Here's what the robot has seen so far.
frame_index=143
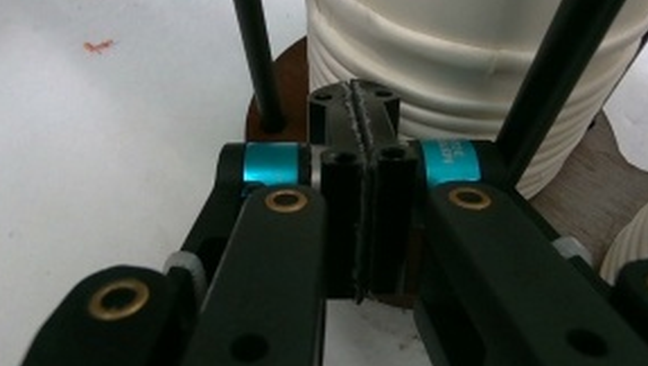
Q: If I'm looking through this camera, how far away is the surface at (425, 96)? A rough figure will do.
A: The depth is 0.09 meters.
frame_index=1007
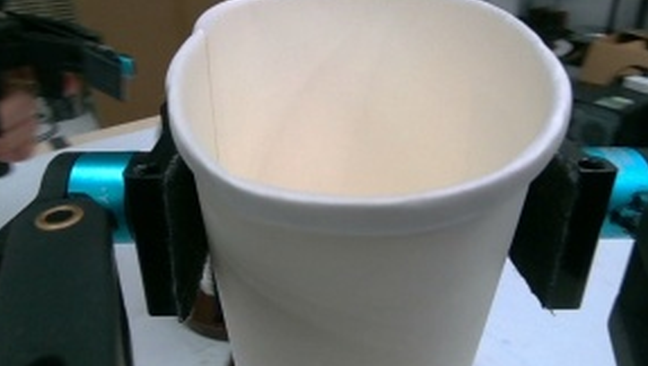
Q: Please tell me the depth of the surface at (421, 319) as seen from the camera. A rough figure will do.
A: About 0.07 meters from the camera.
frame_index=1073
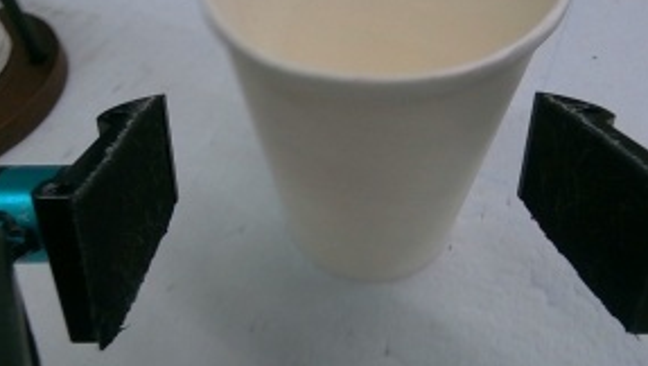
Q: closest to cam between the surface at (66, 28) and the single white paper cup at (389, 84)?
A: Looks like the single white paper cup at (389, 84).
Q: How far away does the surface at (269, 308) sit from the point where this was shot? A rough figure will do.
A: It's roughly 0.15 meters from the lens.
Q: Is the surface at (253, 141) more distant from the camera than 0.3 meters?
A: no
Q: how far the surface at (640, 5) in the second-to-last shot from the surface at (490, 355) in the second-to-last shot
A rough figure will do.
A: It's about 3.44 meters.
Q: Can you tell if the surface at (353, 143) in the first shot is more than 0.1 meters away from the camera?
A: no
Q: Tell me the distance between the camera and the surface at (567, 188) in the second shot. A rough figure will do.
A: Roughly 0.08 meters from the viewpoint.
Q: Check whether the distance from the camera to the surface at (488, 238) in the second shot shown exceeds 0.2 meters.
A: no
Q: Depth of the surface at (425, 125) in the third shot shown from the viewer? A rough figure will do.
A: Estimated at 0.08 meters.
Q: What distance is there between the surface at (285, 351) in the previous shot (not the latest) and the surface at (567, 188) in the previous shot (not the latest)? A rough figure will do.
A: Best guess: 0.05 meters.
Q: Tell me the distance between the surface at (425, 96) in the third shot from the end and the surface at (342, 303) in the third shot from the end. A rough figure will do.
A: Straight line: 0.06 meters.
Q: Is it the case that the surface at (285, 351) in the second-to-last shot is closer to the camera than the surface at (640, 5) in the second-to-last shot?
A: yes
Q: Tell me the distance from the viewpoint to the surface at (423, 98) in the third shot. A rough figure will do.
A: Roughly 0.08 meters from the viewpoint.
